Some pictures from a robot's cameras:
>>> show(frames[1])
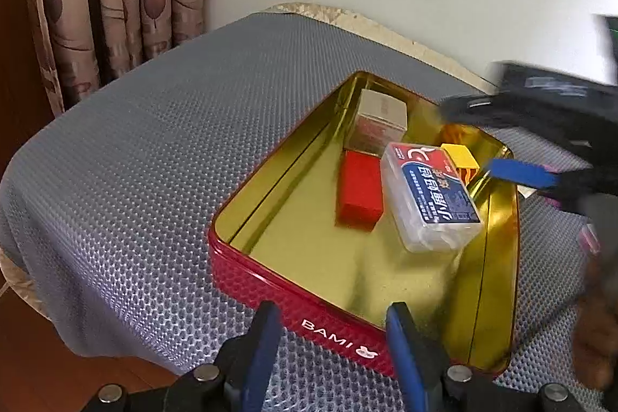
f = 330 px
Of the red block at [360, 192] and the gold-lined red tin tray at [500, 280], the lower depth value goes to the gold-lined red tin tray.
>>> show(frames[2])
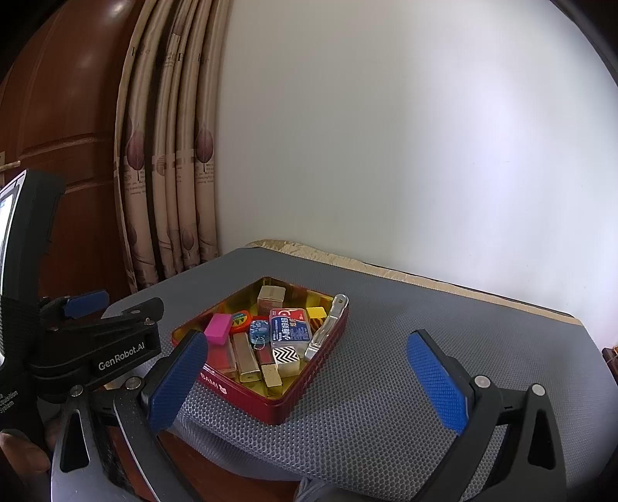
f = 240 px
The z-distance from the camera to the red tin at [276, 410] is 0.225 m.
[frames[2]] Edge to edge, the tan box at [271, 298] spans 0.050 m.
